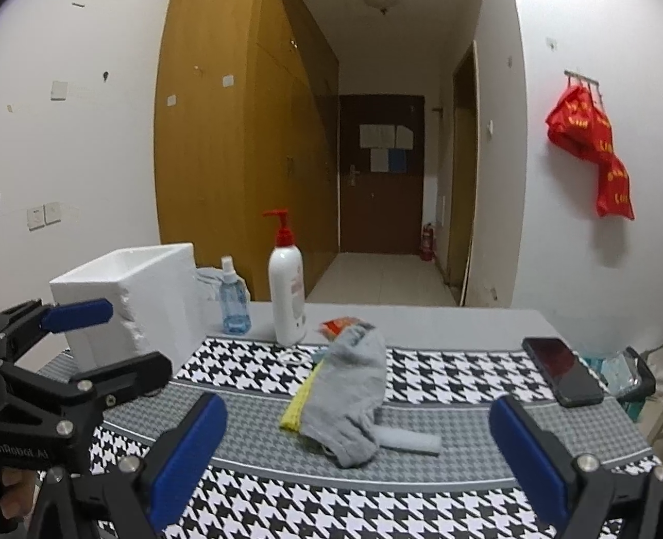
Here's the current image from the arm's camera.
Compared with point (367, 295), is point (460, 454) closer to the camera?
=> yes
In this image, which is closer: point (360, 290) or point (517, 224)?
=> point (517, 224)
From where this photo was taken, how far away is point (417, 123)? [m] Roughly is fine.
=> 3.5 m
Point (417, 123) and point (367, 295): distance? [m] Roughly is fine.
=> 2.3 m
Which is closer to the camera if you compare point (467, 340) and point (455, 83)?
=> point (467, 340)
